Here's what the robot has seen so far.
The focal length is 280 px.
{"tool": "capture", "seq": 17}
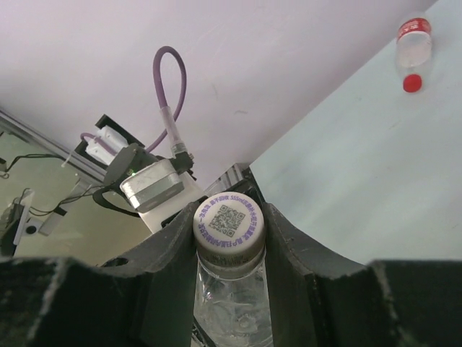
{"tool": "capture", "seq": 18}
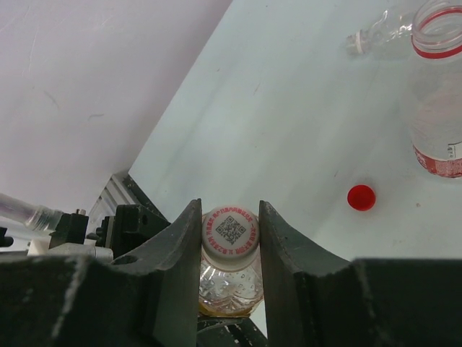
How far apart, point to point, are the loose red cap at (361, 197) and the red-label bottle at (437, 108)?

18.1 centimetres.

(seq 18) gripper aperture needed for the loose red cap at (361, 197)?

3.4 centimetres.

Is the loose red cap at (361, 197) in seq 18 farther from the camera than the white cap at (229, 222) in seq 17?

Yes.

